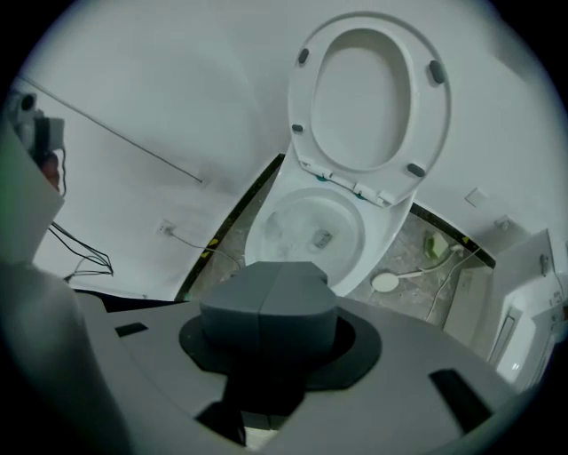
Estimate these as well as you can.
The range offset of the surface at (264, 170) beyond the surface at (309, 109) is 72.6 cm.
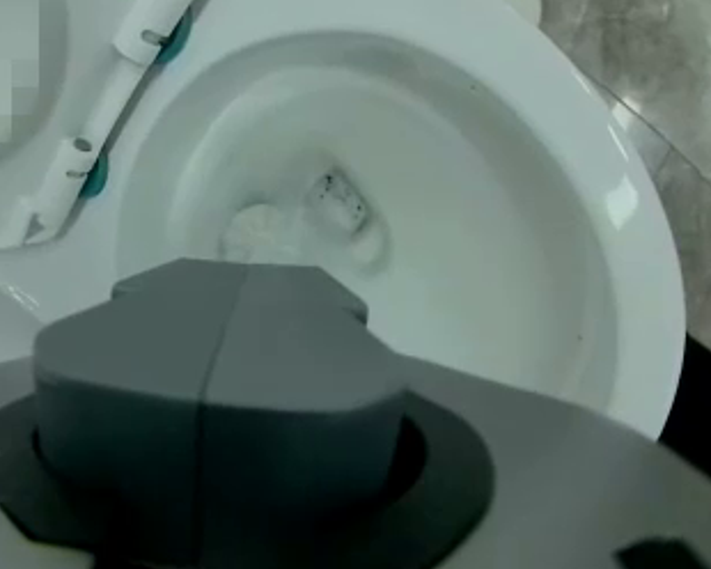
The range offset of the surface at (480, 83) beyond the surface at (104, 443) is 9.9 cm.
